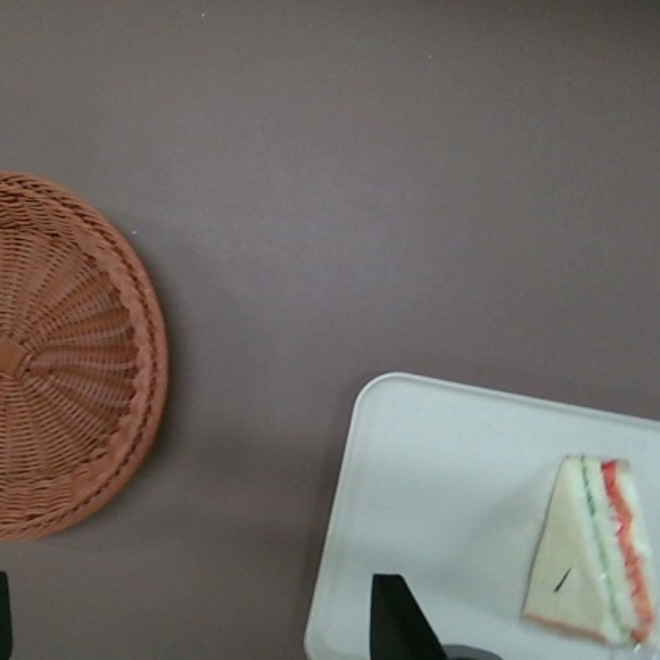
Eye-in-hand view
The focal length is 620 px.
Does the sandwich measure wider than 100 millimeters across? nope
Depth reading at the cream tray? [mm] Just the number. 506
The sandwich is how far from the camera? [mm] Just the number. 496
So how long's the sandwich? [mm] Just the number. 149
